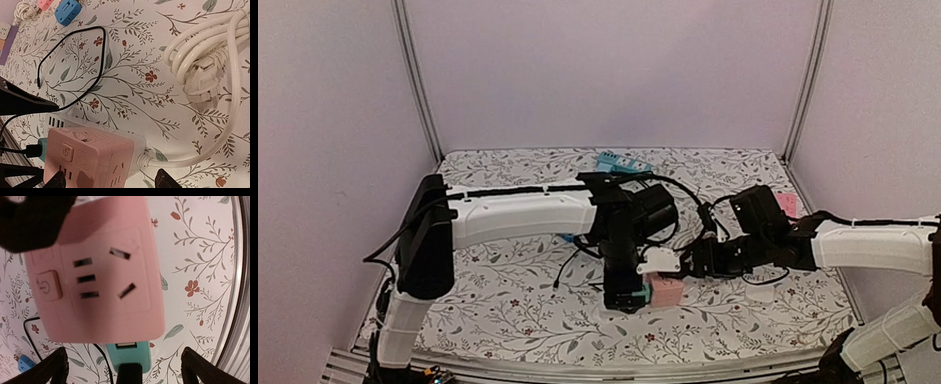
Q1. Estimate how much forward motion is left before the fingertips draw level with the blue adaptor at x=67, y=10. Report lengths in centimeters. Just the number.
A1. 25.2

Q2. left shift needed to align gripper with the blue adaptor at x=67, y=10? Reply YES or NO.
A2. YES.

